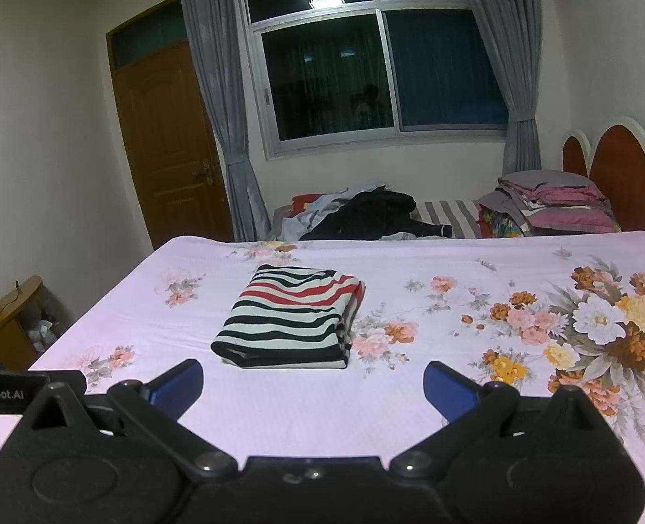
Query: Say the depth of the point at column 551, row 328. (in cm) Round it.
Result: approximately 48 cm
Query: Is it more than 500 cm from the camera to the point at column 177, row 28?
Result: no
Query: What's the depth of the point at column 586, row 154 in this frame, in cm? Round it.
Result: approximately 142 cm
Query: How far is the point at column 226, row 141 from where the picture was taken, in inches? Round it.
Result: approximately 80 in
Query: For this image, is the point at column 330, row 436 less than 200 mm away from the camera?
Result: no
